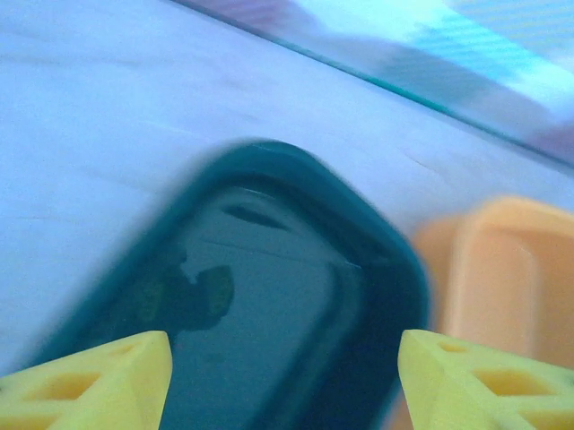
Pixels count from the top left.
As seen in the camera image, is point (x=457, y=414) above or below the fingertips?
Point (x=457, y=414) appears below the fingertips in the camera image.
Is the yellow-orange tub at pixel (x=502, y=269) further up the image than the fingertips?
Yes.
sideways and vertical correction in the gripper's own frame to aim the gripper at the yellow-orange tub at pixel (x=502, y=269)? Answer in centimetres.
It's 19.1 centimetres right and 10.1 centimetres down in the gripper's frame.
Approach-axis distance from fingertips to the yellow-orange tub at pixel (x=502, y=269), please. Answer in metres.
The yellow-orange tub at pixel (x=502, y=269): 0.183 metres.
